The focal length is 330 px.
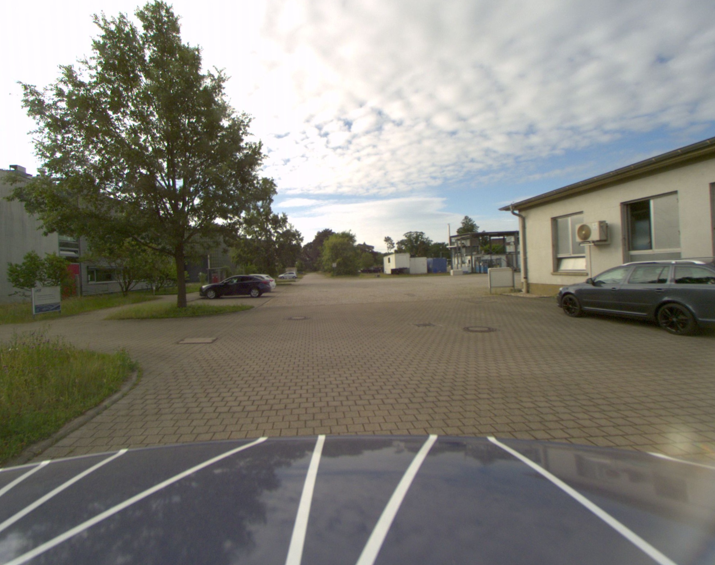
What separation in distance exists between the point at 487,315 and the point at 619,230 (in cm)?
479

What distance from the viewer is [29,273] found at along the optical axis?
609 inches

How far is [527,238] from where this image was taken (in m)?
16.0

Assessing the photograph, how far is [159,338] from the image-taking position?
8754mm

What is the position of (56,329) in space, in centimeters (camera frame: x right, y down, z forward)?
(-1002, 158, 995)

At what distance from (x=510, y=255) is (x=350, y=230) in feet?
108

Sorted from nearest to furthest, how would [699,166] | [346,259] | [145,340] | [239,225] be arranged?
1. [145,340]
2. [699,166]
3. [239,225]
4. [346,259]

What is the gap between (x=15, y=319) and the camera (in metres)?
11.1

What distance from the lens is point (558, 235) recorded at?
14.4 metres

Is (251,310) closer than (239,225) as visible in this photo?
No

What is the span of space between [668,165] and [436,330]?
7.25m

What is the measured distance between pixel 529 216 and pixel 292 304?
1170 cm

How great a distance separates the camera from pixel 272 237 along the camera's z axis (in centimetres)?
4095

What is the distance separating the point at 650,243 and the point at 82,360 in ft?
49.5

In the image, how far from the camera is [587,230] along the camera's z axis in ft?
39.7

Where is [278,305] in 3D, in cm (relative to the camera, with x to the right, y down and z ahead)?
(-410, 115, 1623)

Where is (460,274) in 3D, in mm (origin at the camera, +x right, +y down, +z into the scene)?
(15461, -1361, 53247)

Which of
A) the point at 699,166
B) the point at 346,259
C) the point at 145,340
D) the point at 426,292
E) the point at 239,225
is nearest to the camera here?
the point at 145,340

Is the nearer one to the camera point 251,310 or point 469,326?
point 469,326

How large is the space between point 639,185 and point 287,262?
34846mm

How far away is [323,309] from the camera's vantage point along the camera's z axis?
14188mm

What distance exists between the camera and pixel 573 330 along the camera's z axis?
9.25 metres

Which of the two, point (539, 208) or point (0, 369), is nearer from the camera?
point (0, 369)
